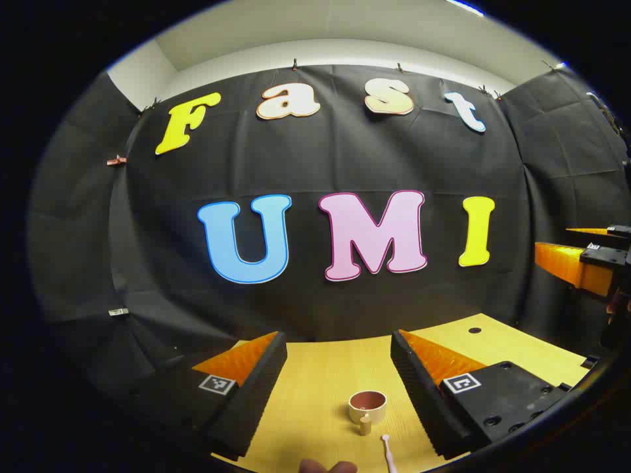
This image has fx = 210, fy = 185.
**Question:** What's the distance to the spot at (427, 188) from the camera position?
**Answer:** 63.7 centimetres

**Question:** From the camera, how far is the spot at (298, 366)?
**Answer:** 55.5 centimetres

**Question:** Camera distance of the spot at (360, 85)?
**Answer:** 60.6 centimetres

